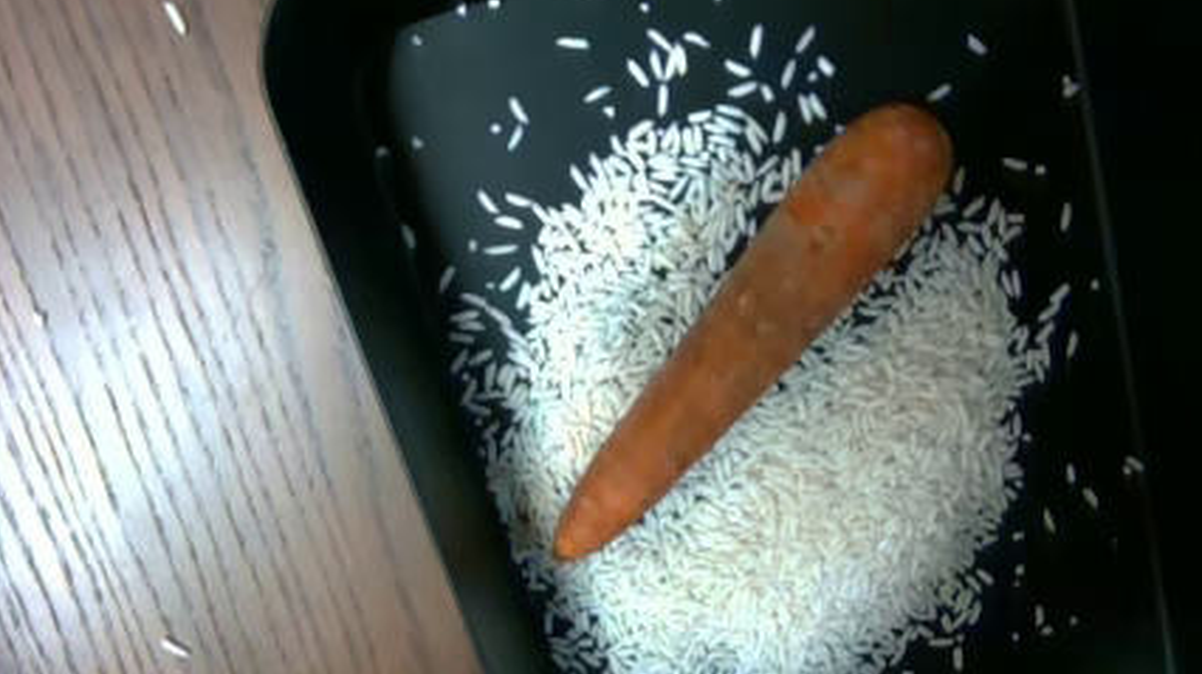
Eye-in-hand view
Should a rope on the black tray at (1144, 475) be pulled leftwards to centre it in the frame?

yes

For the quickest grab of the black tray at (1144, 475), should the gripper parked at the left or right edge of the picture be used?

right

